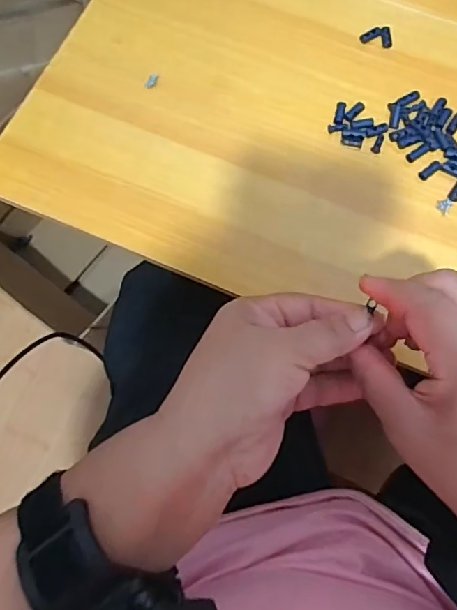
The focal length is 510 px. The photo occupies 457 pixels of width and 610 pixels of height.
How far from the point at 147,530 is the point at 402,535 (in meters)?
0.199

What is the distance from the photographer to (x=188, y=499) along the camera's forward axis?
9.55 inches

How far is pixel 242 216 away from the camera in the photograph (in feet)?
1.275

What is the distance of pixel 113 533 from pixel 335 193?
0.892ft

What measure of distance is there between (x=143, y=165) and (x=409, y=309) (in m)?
0.238

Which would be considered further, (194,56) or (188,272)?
(194,56)

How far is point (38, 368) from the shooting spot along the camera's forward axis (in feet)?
2.859

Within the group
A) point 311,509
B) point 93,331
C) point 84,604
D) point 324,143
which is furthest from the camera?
point 93,331

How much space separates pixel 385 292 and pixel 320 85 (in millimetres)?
225

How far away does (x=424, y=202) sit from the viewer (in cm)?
38.1

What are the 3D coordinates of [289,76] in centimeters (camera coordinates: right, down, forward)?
(5.2, -19.5, 41.4)

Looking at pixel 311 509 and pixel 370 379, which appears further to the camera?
pixel 311 509

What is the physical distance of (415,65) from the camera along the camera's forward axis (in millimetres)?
403

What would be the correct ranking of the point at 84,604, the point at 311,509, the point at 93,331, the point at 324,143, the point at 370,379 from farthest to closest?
the point at 93,331
the point at 324,143
the point at 311,509
the point at 370,379
the point at 84,604

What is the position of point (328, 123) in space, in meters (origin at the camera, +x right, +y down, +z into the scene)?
(0.082, -0.148, 0.398)

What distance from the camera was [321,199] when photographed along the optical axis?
0.389 metres

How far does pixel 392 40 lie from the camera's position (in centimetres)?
40.7

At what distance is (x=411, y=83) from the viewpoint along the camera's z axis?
1.309ft

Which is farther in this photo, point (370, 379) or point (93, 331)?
point (93, 331)

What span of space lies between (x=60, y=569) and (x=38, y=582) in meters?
0.010

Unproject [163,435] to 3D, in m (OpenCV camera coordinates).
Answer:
(-0.028, 0.055, 0.239)

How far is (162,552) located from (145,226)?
0.706 ft

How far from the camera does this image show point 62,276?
853 millimetres
